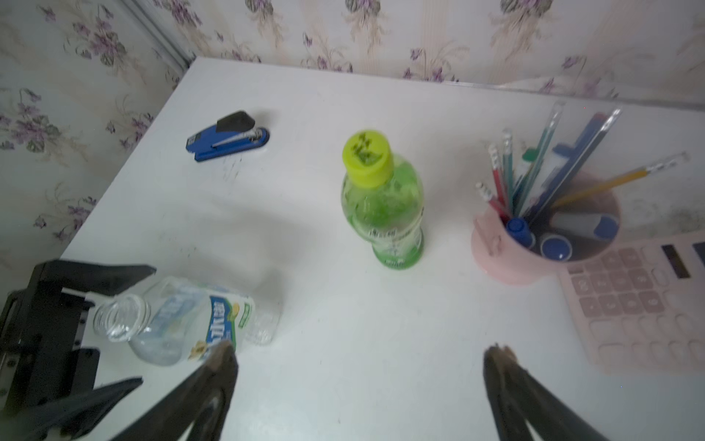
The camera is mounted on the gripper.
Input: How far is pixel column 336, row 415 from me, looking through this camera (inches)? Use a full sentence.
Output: In camera coordinates, pixel column 336, row 415 has a depth of 11.6 inches.
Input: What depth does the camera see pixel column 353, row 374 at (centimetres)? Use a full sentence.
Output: Pixel column 353, row 374 is at a depth of 30.7 centimetres.
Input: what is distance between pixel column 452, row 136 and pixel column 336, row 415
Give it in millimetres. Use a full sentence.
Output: Going straight from pixel column 452, row 136 to pixel column 336, row 415 covers 398 millimetres.
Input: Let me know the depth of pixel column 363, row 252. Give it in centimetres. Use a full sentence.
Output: The z-distance from the camera to pixel column 363, row 252 is 35.8 centimetres.
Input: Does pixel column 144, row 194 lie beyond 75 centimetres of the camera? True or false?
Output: False
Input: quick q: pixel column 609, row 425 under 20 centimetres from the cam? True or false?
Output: False
